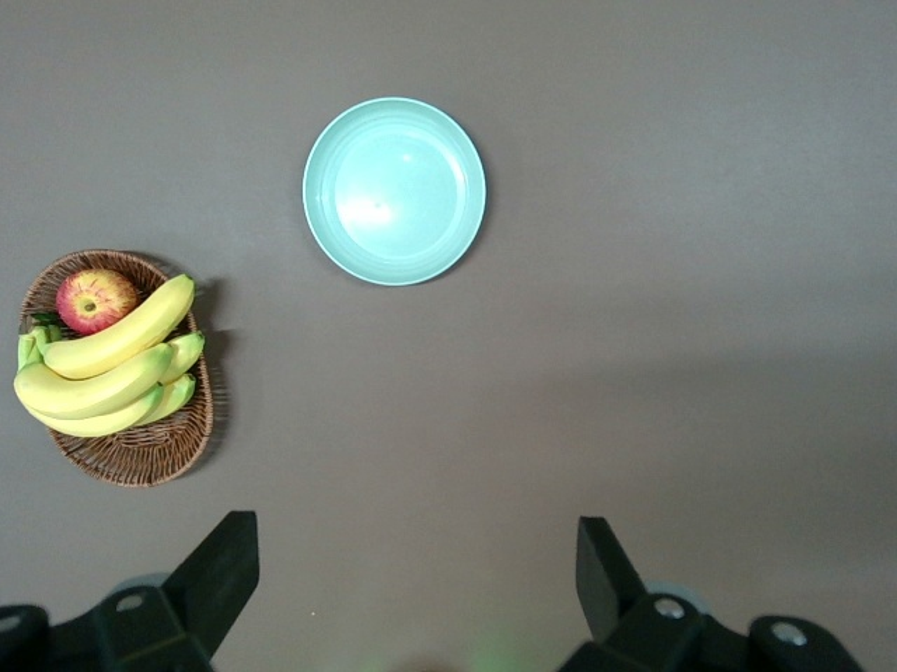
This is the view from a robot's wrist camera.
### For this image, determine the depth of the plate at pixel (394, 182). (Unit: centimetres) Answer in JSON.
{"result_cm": 60.5}

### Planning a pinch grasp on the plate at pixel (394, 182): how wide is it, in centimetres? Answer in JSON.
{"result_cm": 19.9}

